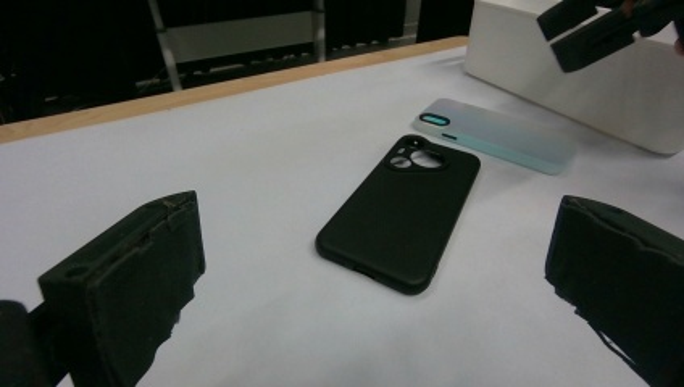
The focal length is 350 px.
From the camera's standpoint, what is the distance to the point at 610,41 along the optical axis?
0.213 m

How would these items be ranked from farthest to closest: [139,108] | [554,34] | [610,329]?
[139,108] > [554,34] > [610,329]

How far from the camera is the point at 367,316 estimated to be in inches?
7.70

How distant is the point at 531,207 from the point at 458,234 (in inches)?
2.85

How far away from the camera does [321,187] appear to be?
28.4 cm

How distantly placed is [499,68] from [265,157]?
318mm

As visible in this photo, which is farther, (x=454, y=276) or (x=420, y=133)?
(x=420, y=133)

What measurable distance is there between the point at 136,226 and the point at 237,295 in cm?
14.3

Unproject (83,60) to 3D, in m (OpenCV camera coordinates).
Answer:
(-1.096, -0.566, 1.474)

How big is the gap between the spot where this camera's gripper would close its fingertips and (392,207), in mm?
143

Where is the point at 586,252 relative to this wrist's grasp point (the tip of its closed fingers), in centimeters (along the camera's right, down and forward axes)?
(4.3, 0.6, -3.6)

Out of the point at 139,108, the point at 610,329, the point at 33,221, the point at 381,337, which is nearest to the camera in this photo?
the point at 610,329

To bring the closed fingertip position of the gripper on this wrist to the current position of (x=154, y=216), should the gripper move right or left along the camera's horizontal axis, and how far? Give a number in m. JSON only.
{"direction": "left", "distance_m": 0.051}

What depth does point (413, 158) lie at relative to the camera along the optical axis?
1.011 ft

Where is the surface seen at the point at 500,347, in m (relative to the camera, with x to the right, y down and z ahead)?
(0.084, 0.081, 0.183)

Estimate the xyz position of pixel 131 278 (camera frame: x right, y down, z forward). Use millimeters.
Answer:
(-39, 16, 65)

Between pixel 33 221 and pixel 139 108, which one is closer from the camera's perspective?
pixel 33 221

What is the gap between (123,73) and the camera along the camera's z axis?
4.780ft

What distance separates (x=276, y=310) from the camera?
0.197 m

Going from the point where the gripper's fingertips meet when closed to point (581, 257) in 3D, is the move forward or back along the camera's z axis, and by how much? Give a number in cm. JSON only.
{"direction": "back", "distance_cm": 3.5}

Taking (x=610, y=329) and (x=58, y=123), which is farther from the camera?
(x=58, y=123)

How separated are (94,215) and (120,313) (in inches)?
9.24

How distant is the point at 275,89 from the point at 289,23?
1.479 meters

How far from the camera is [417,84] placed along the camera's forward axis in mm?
456

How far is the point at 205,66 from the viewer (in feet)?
6.622

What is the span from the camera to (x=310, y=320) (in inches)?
7.60

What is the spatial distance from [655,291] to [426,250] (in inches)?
6.35
